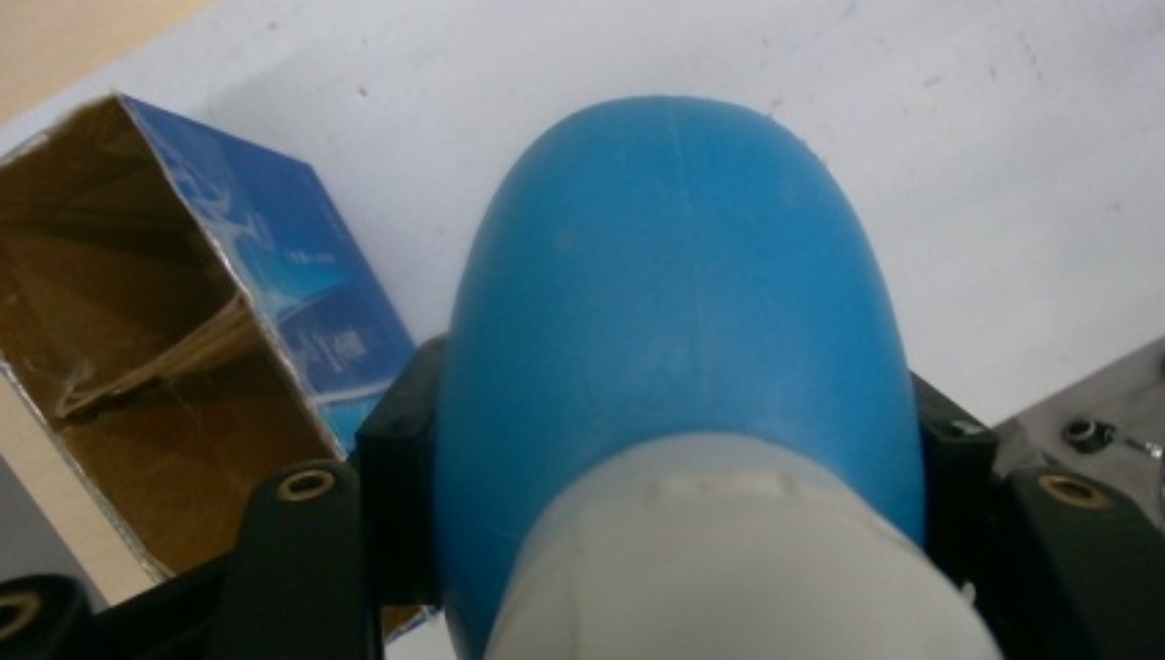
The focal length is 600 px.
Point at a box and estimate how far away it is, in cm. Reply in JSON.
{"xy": [232, 402], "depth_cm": 34.8}
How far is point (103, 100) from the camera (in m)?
0.230
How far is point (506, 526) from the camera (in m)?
0.069
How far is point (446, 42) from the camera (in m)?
0.385
